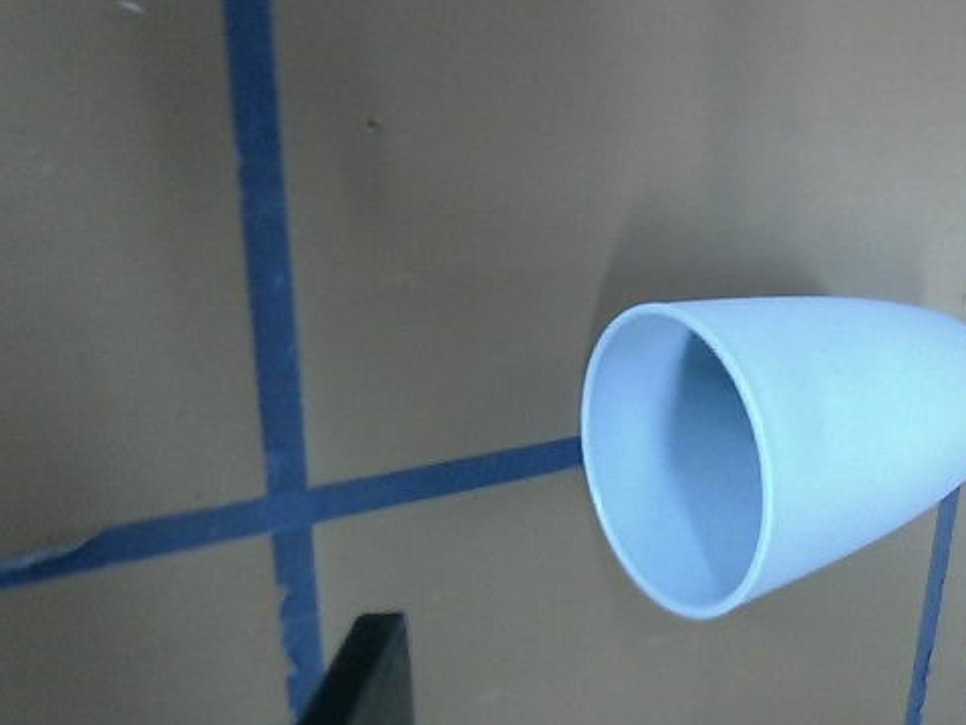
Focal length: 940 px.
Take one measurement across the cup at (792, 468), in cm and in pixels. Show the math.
Real span ~ 7.2 cm
Edges: (792, 299), (792, 581)
Span in pixels = 581 - 299 = 282 px
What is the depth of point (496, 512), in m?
0.268
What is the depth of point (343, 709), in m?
0.116
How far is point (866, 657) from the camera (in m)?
0.369
